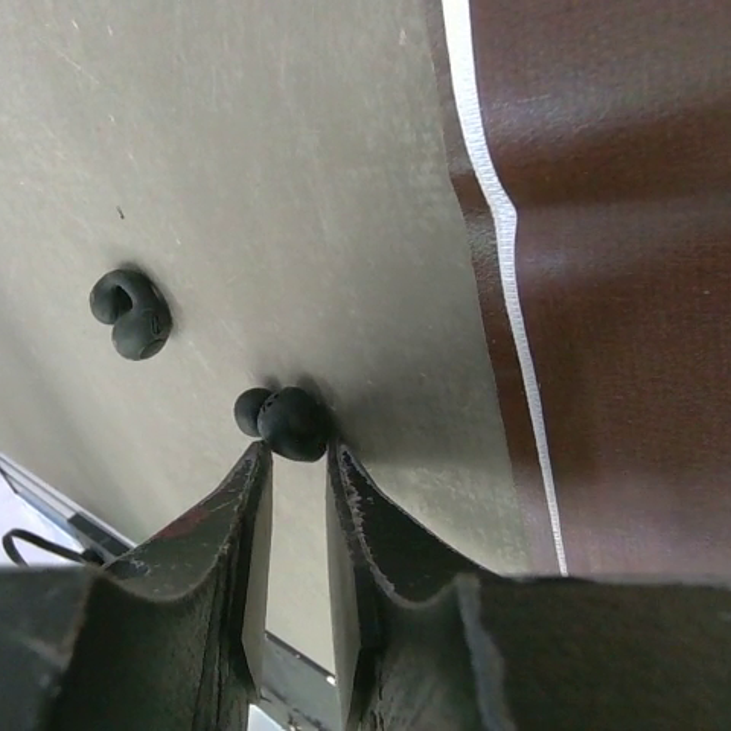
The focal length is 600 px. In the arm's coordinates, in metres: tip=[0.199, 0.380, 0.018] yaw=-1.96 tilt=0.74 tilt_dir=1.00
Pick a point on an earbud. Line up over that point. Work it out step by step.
Earbud: at (284, 422)
Going straight down, the gripper lands at: (301, 451)
Offset right in the image ≈ -0.002 m
Offset up in the image ≈ 0.012 m
Image right, in the arm's axes = (cos(yaw), sin(yaw)) = (cos(-1.96), sin(-1.96)) = (-0.379, -0.925)
Image up, in the arm's axes = (-sin(yaw), cos(yaw)) = (0.925, -0.379)
Move = offset right × image right + offset up × image up = -0.002 × (-0.379, -0.925) + 0.012 × (0.925, -0.379) = (0.012, -0.003) m
Goal = tip + move = (0.199, 0.380) + (0.012, -0.003) = (0.211, 0.377) m
Distance to move = √(0.012² + (-0.003)²) = 0.012 m
Lined up to begin with (within 0.02 m)? 0.012 < 0.02, so yes
